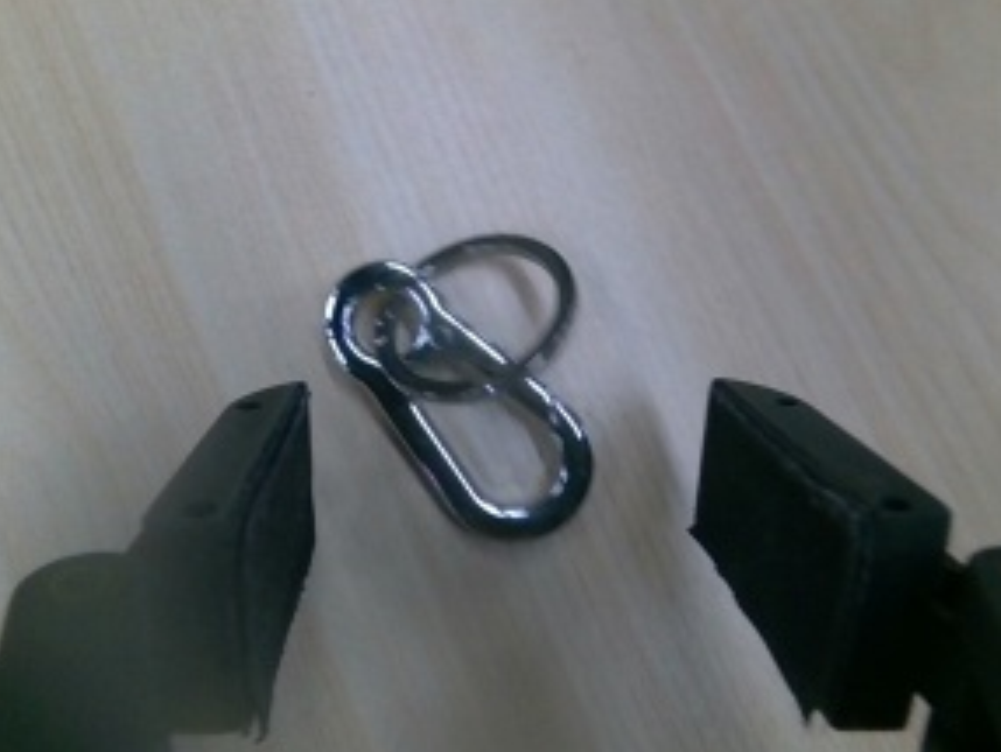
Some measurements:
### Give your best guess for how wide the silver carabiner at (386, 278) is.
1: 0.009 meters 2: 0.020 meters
2

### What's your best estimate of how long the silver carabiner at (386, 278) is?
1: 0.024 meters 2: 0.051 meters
2

